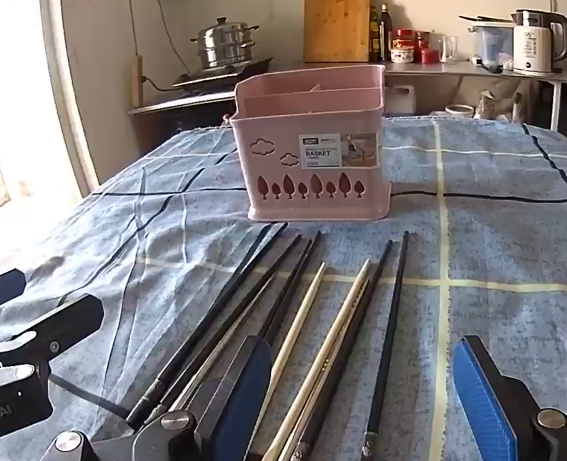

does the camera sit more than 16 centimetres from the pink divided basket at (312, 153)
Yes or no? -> Yes.
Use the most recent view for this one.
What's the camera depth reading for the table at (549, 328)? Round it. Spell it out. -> Twenty centimetres.
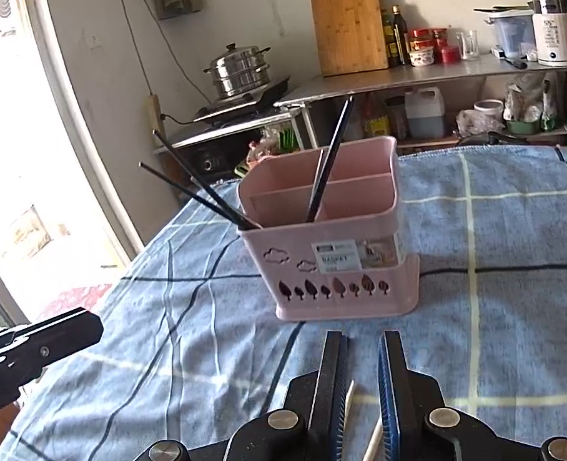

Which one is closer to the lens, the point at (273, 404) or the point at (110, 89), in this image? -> The point at (273, 404).
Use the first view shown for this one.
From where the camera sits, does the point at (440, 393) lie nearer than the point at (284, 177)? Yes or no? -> Yes.
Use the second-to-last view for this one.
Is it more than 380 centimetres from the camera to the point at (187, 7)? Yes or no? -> No.
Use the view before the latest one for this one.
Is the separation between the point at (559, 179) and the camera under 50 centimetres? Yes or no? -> Yes.
